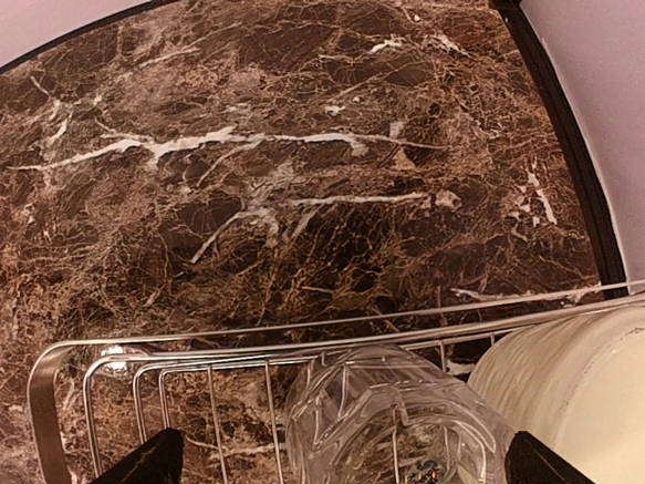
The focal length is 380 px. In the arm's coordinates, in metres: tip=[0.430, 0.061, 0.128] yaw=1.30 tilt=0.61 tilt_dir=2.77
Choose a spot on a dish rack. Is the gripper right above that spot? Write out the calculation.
Dish rack: pixel (141, 381)
Spot straight below the gripper: (344, 456)
Gap right in the image ≈ -0.116 m
Gap up in the image ≈ 0.001 m
Image right, in the arm's axes = (cos(yaw), sin(yaw)) = (cos(1.30), sin(1.30)) = (0.267, 0.964)
Image up, in the arm's axes = (-sin(yaw), cos(yaw)) = (-0.964, 0.267)
Move = gap right × image right + gap up × image up = -0.116 × (0.267, 0.964) + 0.001 × (-0.964, 0.267) = (-0.032, -0.112) m
Target = tip + move = (0.430, 0.061) + (-0.032, -0.112) = (0.398, -0.051) m
Distance to move = √((-0.032)² + (-0.112)²) = 0.116 m
Lined up (within 0.02 m)? 0.116 ≥ 0.02, so no
